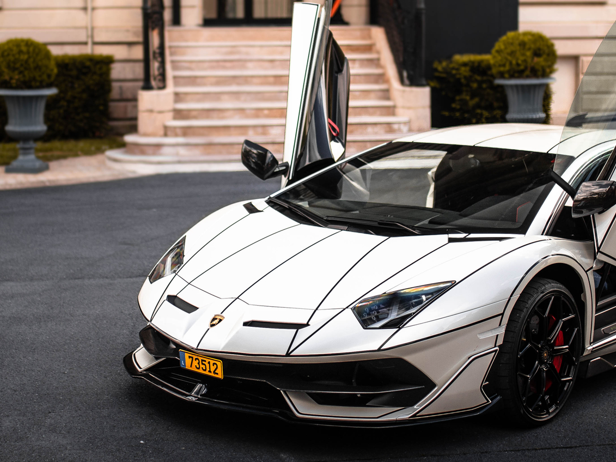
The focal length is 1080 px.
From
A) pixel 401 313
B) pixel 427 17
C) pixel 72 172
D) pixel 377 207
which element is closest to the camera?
pixel 401 313

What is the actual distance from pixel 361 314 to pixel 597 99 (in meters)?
1.72

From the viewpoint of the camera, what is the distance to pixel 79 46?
16.9 m

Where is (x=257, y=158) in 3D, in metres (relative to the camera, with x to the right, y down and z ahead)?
(-0.28, -0.41, 6.02)

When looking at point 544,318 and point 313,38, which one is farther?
point 313,38

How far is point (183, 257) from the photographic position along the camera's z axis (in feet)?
17.1

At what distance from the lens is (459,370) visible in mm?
4382

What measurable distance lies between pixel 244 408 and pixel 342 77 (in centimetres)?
269

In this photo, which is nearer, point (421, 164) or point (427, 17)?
point (421, 164)

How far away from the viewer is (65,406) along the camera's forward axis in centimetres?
498

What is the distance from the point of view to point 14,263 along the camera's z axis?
26.3 ft

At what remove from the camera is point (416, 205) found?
5309 millimetres

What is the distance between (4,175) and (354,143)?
172 inches

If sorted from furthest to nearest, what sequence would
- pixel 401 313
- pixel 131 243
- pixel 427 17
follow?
pixel 427 17 > pixel 131 243 > pixel 401 313

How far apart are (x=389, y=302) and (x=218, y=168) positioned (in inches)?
341

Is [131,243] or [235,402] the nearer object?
[235,402]

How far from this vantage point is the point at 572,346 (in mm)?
4867

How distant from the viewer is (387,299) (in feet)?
14.4

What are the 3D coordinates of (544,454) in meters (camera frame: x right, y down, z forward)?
(0.95, 0.90, 4.47)

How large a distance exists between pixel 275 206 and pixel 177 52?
10.8 meters

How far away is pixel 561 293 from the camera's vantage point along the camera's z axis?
478 cm

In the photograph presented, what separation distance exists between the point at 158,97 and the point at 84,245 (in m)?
5.87

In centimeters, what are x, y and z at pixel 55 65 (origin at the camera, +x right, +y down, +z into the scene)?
(-330, -217, 1389)
